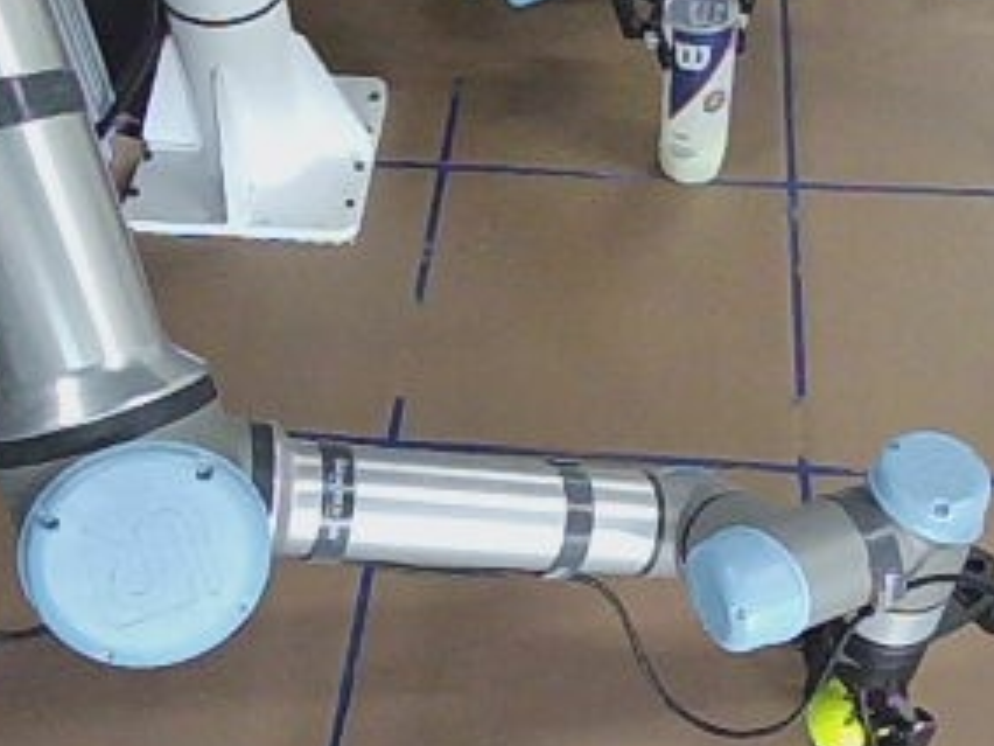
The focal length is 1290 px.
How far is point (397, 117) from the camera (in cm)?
152.7
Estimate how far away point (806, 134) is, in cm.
151.7
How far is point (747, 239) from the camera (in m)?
1.418
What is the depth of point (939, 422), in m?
1.269
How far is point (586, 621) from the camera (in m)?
1.138
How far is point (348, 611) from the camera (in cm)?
114.8
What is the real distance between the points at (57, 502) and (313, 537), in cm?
22.8
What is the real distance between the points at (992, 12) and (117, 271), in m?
1.379
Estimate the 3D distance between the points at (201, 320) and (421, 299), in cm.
22.9
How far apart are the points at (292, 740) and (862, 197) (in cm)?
86.6
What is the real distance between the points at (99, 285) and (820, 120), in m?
1.114
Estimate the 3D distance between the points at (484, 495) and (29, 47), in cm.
38.0
